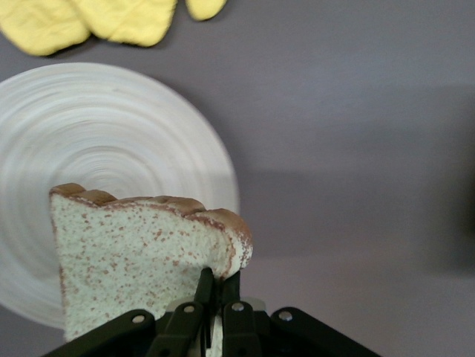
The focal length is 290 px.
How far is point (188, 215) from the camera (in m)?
0.155
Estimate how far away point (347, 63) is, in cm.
33.8
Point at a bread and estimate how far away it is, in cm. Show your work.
Pixel: (132, 253)
Opposite edges: (59, 263), (251, 241)
Size in pixels = √((251 - 59)² + (263 - 241)²) = 193 px
True size ≈ 11.5 cm
Depth = focal length · true size / size in pixels = 290 · 11.5 / 193 = 17.3 cm
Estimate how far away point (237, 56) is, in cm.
32.4
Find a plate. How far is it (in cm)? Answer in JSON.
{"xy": [94, 126], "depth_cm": 30.4}
